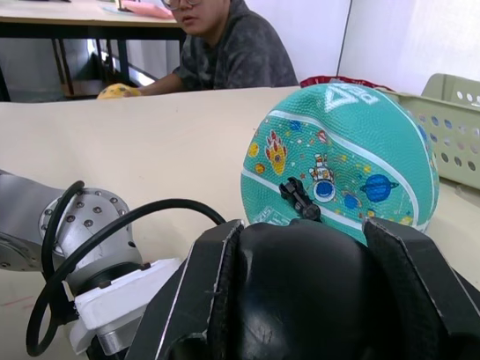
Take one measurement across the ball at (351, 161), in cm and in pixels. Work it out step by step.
Real size ≈ 15.6 cm
Endpoints: (249, 145), (438, 176)
Apparent size = √((438 - 249)² + (176 - 145)²) = 192 px
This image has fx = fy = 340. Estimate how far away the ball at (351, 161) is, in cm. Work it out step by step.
Distance = focal length × real size / apparent size = 340 × 15.6 / 192 = 27.6 cm
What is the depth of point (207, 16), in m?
1.01
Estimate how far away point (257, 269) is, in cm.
7.3
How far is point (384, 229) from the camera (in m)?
0.08
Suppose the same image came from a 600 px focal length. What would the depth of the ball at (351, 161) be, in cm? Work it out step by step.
Distance = focal length × real size / apparent size = 600 × 15.6 / 192 = 48.8 cm
